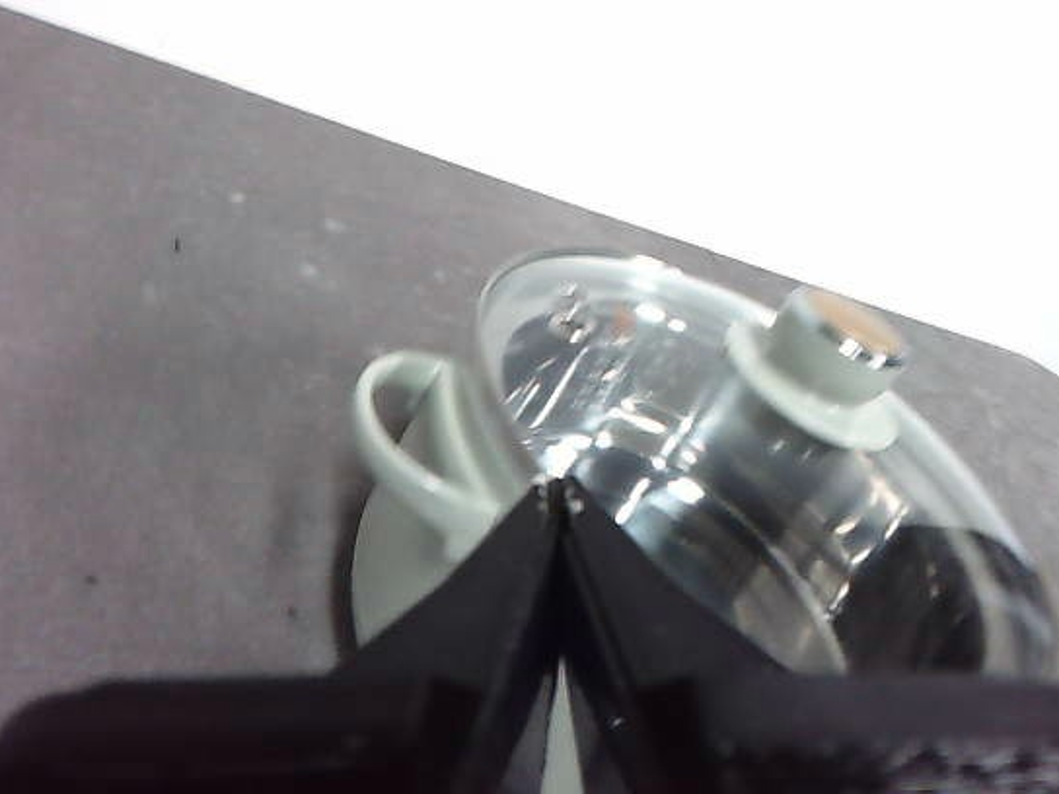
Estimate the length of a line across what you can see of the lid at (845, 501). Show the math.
Real span ~ 24.5 cm
Edges: (534, 257), (1045, 658)
Apparent span = sqrt((1045 - 534)**2 + (658 - 257)**2) = 650 px
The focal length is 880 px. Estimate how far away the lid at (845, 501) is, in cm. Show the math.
Distance = focal length * real span / apparent span = 880 * 24.5 / 650 = 33.2 cm
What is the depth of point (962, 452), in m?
0.798
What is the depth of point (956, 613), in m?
0.353
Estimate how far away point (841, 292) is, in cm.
105.7
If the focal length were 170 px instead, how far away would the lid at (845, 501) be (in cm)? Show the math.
Distance = focal length * real span / apparent span = 170 * 24.5 / 650 = 6.4 cm
